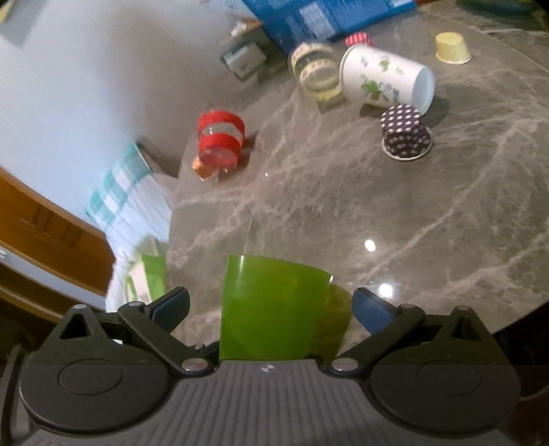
(1) Depth of the spot at (300, 207) from the viewer? A rough figure will do. Reply in plain English.
Solution: Relative to the camera, the spot at (300, 207) sits at a depth of 24 cm.
(2) The spot at (377, 115) and the spot at (418, 142): which is further from the camera? Reply in plain English.
Solution: Comparing the spot at (377, 115) with the spot at (418, 142), the object at greater depth is the spot at (377, 115).
(3) the camera and the spot at (260, 186) less than 10 cm apart? Yes or no?
Solution: No
(4) Tell me how far into the scene the spot at (416, 237) sits, measured from the camera. A rough figure will do. Reply in plain English.
Solution: The camera sees the spot at (416, 237) at a depth of 16 cm.
(5) What distance separates the spot at (98, 82) from the camera? A rough figure will do. Reply in plain English.
Solution: From the viewpoint of this photo, the spot at (98, 82) is 57 cm away.
(6) how far between the spot at (300, 207) and the spot at (416, 237)
A rough figure will do. Reply in plain English.
Solution: Taking depth into account, the spot at (300, 207) and the spot at (416, 237) are 11 cm apart.
(7) What's the range from the camera to the spot at (161, 160)? A rough figure will do. Reply in plain English.
Solution: In this image, the depth of the spot at (161, 160) is roughly 85 cm.
